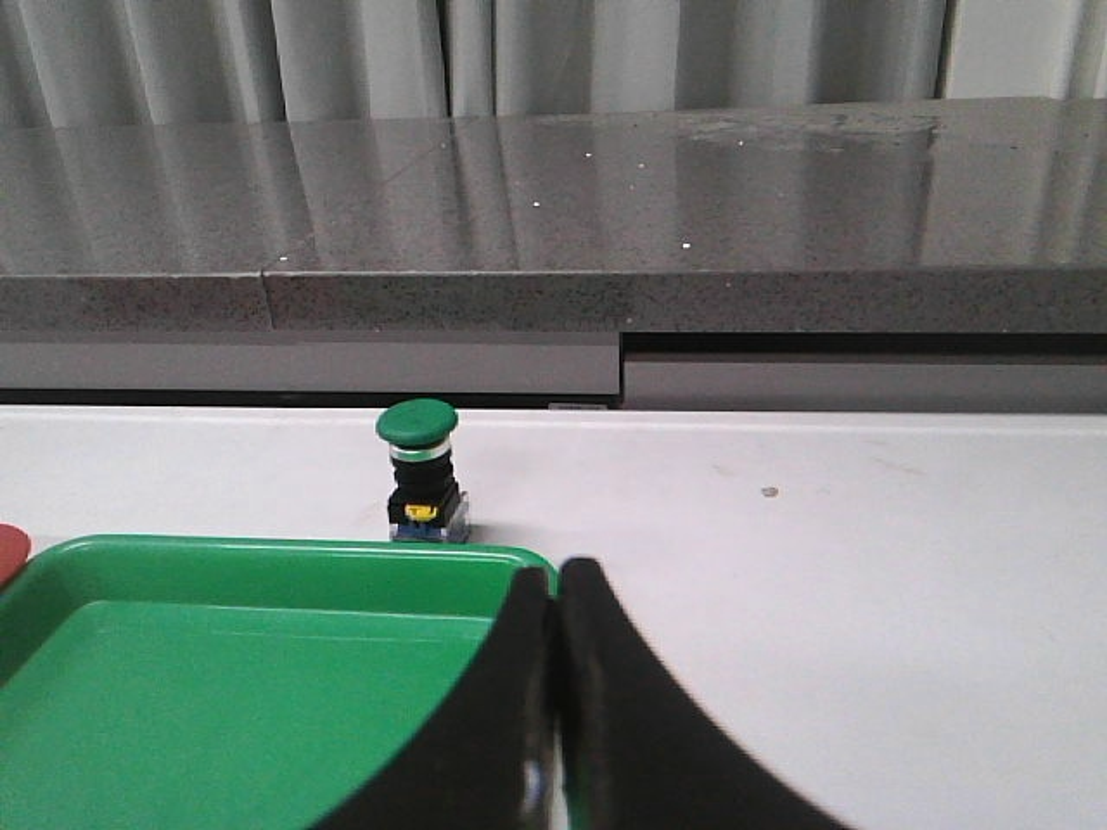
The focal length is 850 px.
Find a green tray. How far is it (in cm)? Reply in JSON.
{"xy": [194, 682], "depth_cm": 35.7}
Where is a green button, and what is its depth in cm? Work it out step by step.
Position in the image: (421, 422)
Endpoints: (376, 428), (456, 418)
Apparent size = √((456 − 376)² + (428 − 418)²) = 81 px
Actual size ≈ 3.7 cm
Depth = focal length × actual size ÷ apparent size = 850 × 3.7 ÷ 81 = 38.8 cm
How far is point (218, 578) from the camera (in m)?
0.40
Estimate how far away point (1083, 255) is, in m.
0.50
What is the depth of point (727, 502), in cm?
45.9
